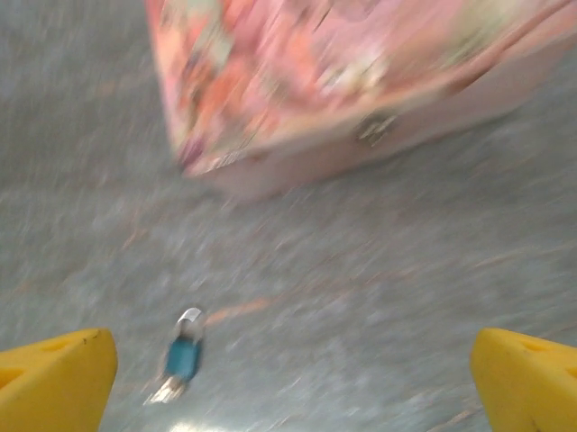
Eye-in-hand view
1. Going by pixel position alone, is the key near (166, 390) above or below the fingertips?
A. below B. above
A
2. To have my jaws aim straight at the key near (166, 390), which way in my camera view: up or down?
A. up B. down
B
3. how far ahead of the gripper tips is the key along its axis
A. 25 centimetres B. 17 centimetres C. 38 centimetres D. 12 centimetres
D
